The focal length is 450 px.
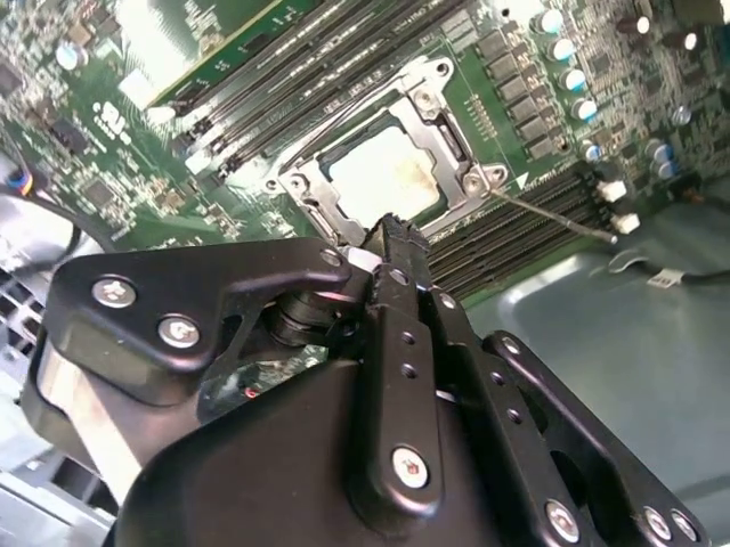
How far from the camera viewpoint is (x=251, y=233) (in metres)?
0.23

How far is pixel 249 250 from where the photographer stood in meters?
0.10

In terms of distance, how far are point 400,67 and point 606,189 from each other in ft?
0.35

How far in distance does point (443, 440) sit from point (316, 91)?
0.16m

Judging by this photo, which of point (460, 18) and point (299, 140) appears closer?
point (460, 18)

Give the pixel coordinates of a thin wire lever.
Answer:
[559, 218]

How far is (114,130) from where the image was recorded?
0.21m

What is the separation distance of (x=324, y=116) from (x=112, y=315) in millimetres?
157

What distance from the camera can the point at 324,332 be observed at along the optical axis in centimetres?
11.1

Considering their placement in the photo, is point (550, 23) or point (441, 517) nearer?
point (441, 517)

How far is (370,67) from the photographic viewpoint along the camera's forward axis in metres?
0.19

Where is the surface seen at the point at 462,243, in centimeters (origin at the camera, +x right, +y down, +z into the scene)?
(5.1, -1.5, 23.4)

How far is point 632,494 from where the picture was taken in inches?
3.17

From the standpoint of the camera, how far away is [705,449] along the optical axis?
14.3 centimetres

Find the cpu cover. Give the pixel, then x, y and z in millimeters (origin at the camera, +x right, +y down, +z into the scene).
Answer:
[310,192], at (-25, -38, 216)

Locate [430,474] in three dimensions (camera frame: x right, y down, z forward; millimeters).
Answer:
(9, 28, 63)

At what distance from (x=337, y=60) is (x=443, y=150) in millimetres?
60

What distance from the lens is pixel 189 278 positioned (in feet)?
0.27

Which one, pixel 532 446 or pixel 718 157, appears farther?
pixel 718 157
